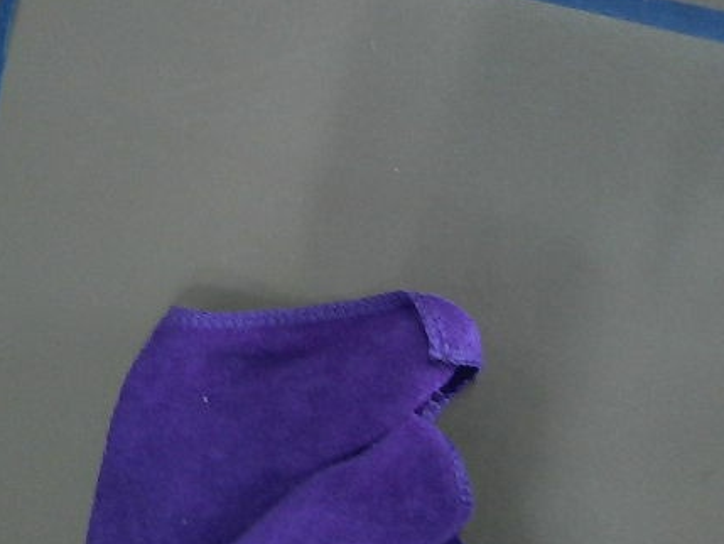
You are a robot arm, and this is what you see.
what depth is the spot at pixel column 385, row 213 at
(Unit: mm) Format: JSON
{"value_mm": 292}
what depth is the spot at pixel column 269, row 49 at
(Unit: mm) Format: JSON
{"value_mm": 298}
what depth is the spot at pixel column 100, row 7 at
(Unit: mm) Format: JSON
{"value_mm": 311}
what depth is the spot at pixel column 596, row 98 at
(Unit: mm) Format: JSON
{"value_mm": 275}
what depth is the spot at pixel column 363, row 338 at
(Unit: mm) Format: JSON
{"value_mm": 281}
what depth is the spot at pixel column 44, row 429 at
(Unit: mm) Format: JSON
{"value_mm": 324}
